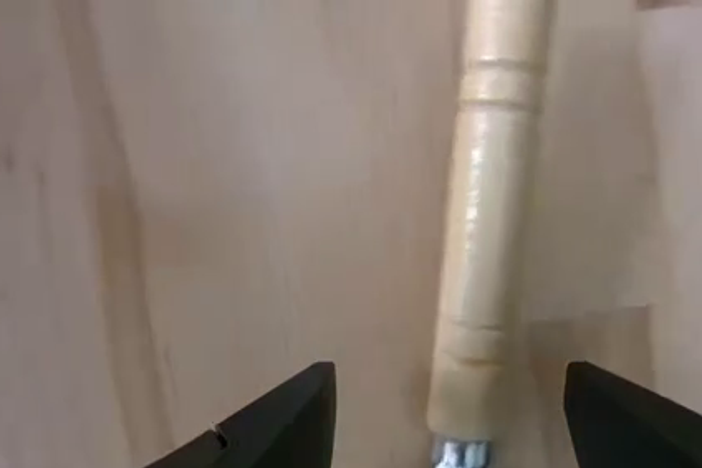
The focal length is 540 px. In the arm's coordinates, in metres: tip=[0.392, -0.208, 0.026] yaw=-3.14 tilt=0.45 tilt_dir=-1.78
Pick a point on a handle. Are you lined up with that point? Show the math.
Handle: pixel (462, 374)
Going straight down, the gripper lands at: (447, 393)
Gap right in the image ≈ 0.003 m
Gap up in the image ≈ 0.004 m
Image right, in the arm's axes = (cos(yaw), sin(yaw)) = (cos(-3.14), sin(-3.14)) = (-1.000, -0.002)
Image up, in the arm's axes = (-sin(yaw), cos(yaw)) = (0.002, -1.000)
Move = gap right * image right + gap up * image up = 0.003 * (-1.000, -0.002) + 0.004 * (0.002, -1.000) = (-0.003, -0.004) m
New position = tip + move = (0.392, -0.208) + (-0.003, -0.004) = (0.389, -0.212) m
Length of the move = sqrt((-0.003)^2 + (-0.004)^2) = 0.005 m
Lined up (within 0.02 m)? 0.005 < 0.02, so yes
